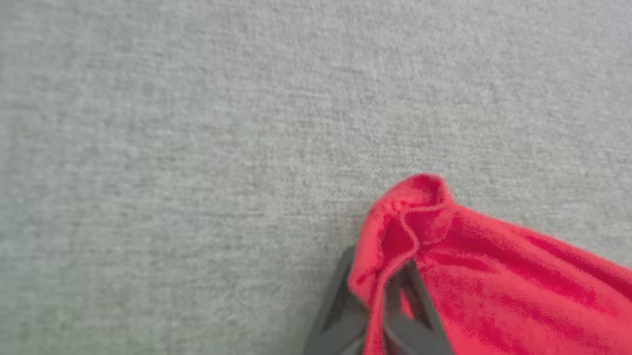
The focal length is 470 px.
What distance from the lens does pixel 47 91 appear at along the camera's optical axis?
0.111 metres

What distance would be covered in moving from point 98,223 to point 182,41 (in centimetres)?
5.2

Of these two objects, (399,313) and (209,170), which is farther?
(209,170)

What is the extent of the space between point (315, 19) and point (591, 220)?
0.100 metres

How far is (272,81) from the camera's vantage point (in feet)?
0.412

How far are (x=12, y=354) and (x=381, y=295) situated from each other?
2.53 inches

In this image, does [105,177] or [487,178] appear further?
[487,178]

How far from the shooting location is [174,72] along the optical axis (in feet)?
0.395

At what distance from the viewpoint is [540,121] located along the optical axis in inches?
5.58

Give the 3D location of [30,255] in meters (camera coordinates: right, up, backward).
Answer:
(-0.052, -0.015, -0.092)

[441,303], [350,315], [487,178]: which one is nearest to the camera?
[350,315]

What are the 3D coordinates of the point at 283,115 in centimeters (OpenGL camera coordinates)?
(-0.8, 1.5, -12.1)

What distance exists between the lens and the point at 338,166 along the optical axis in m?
0.116

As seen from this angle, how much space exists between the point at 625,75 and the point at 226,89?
0.486ft

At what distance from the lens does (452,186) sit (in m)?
0.120

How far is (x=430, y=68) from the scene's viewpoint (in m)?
0.142

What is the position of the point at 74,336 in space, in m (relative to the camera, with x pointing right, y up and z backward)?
(-0.043, -0.029, -0.087)

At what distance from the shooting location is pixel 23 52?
4.50 inches

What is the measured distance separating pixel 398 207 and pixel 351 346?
0.040 metres

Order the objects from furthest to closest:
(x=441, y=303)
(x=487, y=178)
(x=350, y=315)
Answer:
(x=487, y=178), (x=441, y=303), (x=350, y=315)

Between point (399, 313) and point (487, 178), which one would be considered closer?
point (399, 313)

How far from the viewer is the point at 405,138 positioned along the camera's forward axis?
12.6cm

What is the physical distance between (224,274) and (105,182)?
0.101 ft
